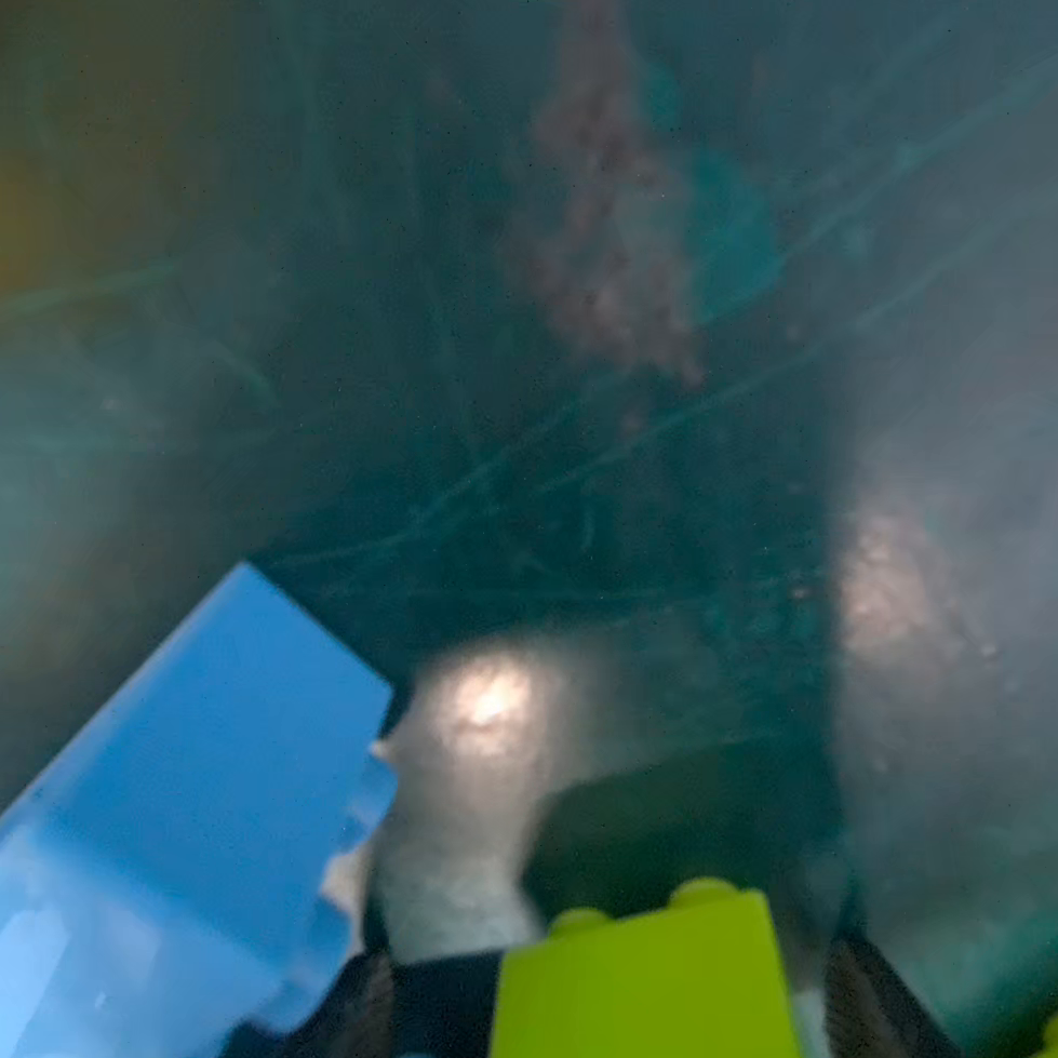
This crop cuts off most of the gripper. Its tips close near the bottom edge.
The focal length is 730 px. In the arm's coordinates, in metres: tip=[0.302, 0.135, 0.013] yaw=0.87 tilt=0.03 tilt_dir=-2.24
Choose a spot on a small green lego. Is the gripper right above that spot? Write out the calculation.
Small green lego: at (646, 1020)
Where the gripper would land: (574, 994)
Offset right in the picture ≈ 0.008 m
Offset up in the picture ≈ 0.017 m (as if seen from straight overhead; perspective puts the point's pixel below the landing spot)
Picture right, in the arm's axes = (cos(yaw), sin(yaw)) = (cos(0.87), sin(0.87)) = (0.645, 0.764)
Picture up, in the arm's axes = (-sin(yaw), cos(yaw)) = (-0.764, 0.645)
Move = offset right × picture right + offset up × picture up = 0.008 × (0.645, 0.764) + 0.017 × (-0.764, 0.645) = (-0.008, 0.017) m
Target = tip + move = (0.302, 0.135) + (-0.008, 0.017) = (0.294, 0.152) m
Length of the move = √((-0.008)² + 0.017²) = 0.019 m
Lined up (within 0.02 m)? 0.019 < 0.02, so yes
